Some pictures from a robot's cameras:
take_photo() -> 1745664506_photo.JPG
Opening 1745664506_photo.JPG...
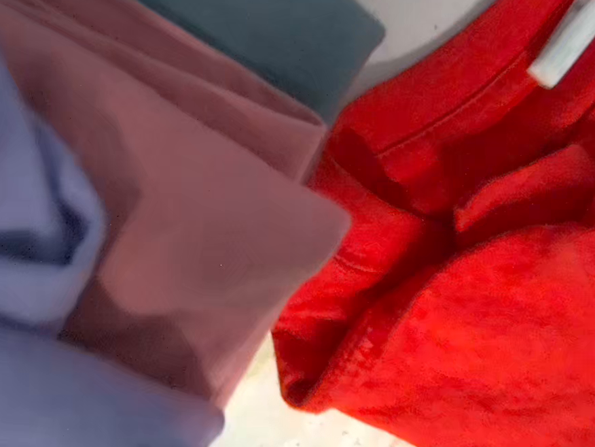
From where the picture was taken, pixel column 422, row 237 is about 5.8 in away.
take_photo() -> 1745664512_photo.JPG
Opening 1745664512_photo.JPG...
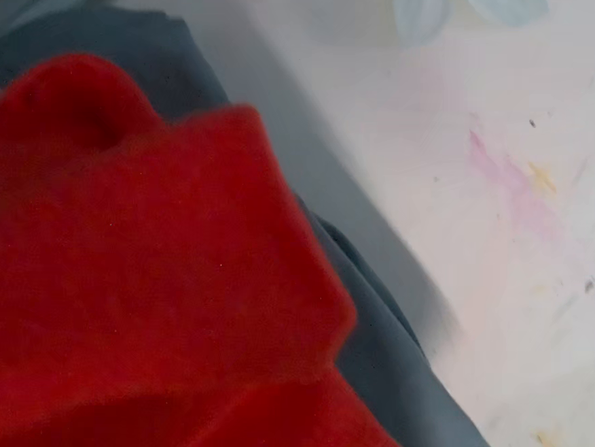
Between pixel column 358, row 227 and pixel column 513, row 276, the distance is 3.6 in.
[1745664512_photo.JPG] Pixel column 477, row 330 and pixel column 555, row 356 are 2.2 in apart.
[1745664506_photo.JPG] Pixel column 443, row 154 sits 5.5 in from the camera.
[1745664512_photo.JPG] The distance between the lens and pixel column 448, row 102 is 8.3 in.
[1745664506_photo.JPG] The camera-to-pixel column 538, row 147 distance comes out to 5.5 in.
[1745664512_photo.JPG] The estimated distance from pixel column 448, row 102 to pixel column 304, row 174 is 3.1 in.
